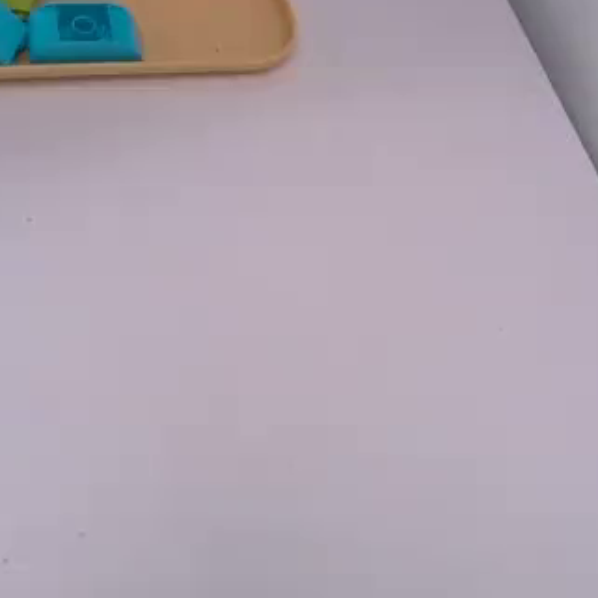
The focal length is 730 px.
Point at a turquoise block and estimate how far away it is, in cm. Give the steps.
Position in the image: (67, 32)
Edges: (28, 32), (136, 32)
Size in pixels = 136 - 28 = 108 px
Real size ≈ 5.9 cm
Distance = focal length × real size / size in pixels = 730 × 5.9 / 108 = 39.9 cm
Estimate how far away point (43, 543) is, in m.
0.301
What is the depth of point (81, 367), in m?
0.341
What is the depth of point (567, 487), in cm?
35.9
